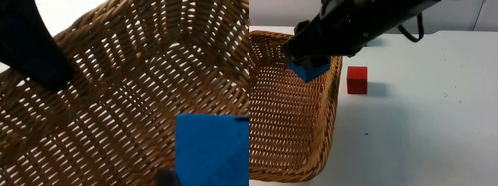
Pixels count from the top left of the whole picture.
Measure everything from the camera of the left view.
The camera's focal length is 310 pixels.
From where the picture was taken, the blue cube at pixel x=231, y=167 is about 12 centimetres away.
A straight line from the blue cube at pixel x=231, y=167 to the surface at x=65, y=159 would be 19 centimetres long.
The distance between the lens and the surface at x=97, y=110 is 30 centimetres.
Comparing how far the surface at x=80, y=180 and the surface at x=71, y=3 are from the camera, the nearer is the surface at x=80, y=180.
From the look of it, the surface at x=131, y=17 is 26 centimetres from the camera.
The photo places the surface at x=73, y=74 at a depth of 26 centimetres.
The surface at x=91, y=80 appears at a camera distance of 28 centimetres.
The distance separating the surface at x=91, y=80 and the surface at x=131, y=17 is roughly 7 centimetres.
